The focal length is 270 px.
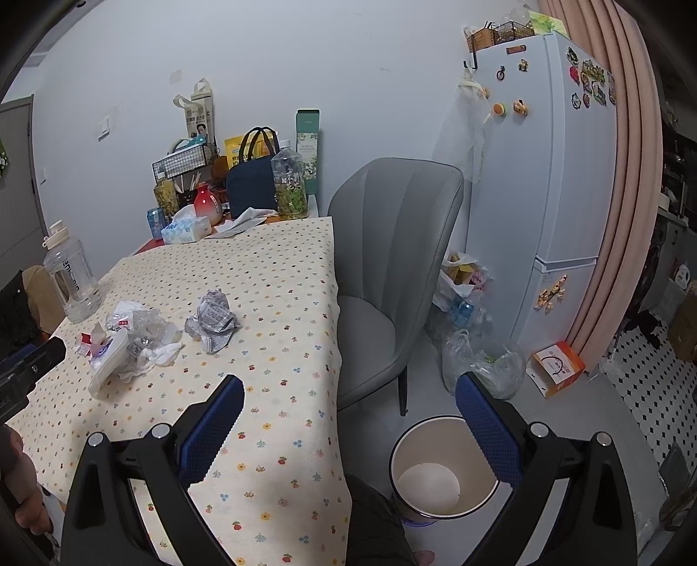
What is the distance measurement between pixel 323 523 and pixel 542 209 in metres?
1.002

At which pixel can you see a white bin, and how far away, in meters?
[444, 468], 0.610 meters

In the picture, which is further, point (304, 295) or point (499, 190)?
point (499, 190)

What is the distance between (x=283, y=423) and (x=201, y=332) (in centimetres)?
15.9

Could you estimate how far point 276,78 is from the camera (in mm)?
785

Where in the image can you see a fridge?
[544,196]

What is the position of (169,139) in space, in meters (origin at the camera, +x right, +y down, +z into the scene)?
(-0.797, -0.707, 0.834)

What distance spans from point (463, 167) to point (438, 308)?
26.68 inches

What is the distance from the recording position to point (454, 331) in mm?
1038

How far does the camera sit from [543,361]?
971 millimetres

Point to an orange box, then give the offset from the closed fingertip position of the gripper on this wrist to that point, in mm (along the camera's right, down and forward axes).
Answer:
(556, 368), offset (947, 284, 791)

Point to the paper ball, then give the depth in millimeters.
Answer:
[214, 320], 301 millimeters

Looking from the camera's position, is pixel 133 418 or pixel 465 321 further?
pixel 465 321

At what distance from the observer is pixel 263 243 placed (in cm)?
58.5

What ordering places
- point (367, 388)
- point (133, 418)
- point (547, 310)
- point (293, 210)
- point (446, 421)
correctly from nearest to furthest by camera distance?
point (133, 418), point (446, 421), point (367, 388), point (293, 210), point (547, 310)

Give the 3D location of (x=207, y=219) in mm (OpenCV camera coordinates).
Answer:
(-415, -232, 684)

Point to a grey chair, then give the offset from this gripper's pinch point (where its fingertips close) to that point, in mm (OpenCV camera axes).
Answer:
(392,261), offset (125, -145, 635)

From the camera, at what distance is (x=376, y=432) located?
0.931 meters

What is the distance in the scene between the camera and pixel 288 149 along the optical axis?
0.632 meters

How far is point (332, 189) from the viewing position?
1087 millimetres

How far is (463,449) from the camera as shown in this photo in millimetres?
542

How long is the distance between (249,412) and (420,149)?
1181 mm
